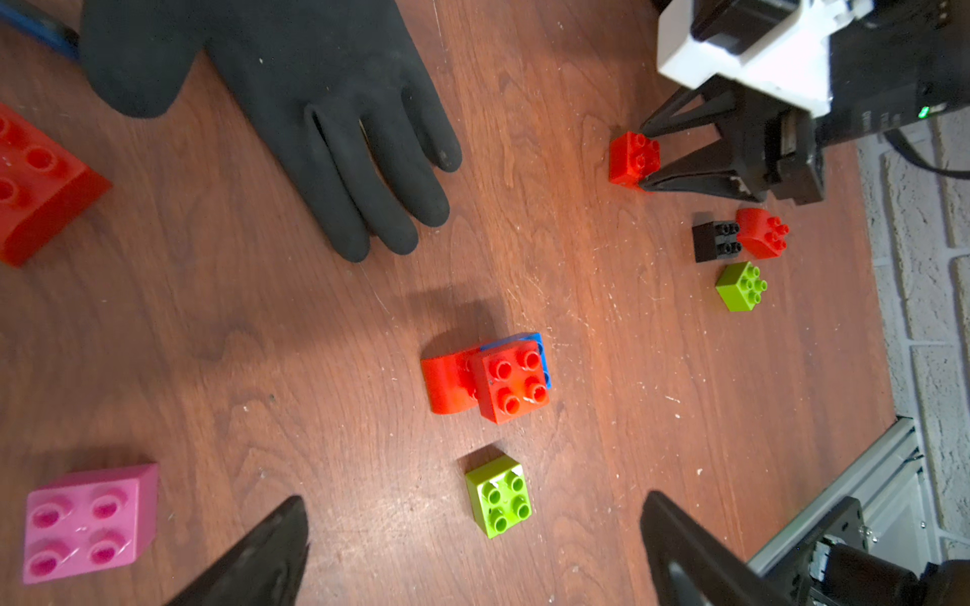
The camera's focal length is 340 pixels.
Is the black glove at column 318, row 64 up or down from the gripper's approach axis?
up

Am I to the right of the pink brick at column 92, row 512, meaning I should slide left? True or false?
true

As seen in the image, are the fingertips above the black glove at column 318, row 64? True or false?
false

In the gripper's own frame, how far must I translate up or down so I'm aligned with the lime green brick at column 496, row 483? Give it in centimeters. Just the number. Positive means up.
-9.3

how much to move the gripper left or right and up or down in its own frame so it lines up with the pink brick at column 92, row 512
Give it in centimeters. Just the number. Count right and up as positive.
[-15.0, -3.7]

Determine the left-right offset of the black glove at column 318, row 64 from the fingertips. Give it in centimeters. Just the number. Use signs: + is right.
-8.1

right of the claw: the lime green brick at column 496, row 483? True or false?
true

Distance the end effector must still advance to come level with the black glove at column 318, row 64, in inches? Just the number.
5.7

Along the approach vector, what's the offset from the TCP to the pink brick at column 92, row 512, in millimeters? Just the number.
22

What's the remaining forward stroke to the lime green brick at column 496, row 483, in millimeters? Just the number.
77

